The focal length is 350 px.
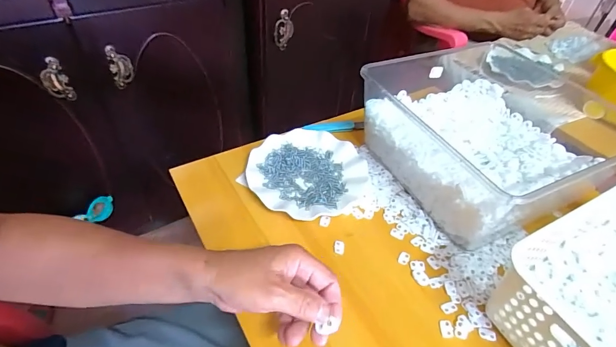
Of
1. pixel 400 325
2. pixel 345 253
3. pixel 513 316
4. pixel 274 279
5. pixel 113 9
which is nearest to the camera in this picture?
pixel 274 279

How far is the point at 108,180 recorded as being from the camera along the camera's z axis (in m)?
0.79

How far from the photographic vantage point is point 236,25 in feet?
2.81

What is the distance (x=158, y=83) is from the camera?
2.519 ft

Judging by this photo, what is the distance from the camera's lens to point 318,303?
0.31 m

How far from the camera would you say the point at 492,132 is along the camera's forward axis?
598 millimetres

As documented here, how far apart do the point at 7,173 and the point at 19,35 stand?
27.6 cm

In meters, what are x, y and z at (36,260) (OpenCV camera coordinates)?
(-0.249, 0.079, 0.319)

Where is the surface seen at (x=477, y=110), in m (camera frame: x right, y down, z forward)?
(0.307, -0.113, 0.628)

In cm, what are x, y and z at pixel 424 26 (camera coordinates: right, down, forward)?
(35.2, -44.1, 104.9)

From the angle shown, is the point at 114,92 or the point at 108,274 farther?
the point at 114,92

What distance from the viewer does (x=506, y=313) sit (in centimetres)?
37.3

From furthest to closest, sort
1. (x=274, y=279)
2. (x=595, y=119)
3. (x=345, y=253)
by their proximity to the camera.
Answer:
(x=595, y=119) → (x=345, y=253) → (x=274, y=279)

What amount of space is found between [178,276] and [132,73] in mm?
554

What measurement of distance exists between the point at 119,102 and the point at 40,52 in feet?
0.52

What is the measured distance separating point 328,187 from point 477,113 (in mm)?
316

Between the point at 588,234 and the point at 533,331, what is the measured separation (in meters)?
0.19

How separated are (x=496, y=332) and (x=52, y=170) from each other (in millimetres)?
835

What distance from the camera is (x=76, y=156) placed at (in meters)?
0.73

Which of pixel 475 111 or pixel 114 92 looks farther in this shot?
pixel 114 92

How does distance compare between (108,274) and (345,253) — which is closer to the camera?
(108,274)

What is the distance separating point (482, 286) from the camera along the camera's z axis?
17.19 inches

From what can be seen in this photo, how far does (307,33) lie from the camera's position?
0.87m
